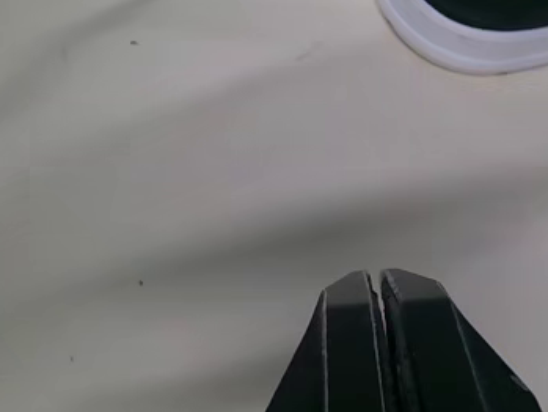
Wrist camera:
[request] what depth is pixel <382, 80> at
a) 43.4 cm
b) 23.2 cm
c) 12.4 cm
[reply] b
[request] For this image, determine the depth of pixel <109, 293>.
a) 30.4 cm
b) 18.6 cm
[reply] b
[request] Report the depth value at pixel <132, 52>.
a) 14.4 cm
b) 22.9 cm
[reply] b
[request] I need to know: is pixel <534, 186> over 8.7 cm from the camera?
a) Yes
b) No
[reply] a
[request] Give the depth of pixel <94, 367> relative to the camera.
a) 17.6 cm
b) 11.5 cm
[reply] a
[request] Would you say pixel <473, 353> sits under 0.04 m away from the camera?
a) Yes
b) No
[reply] b
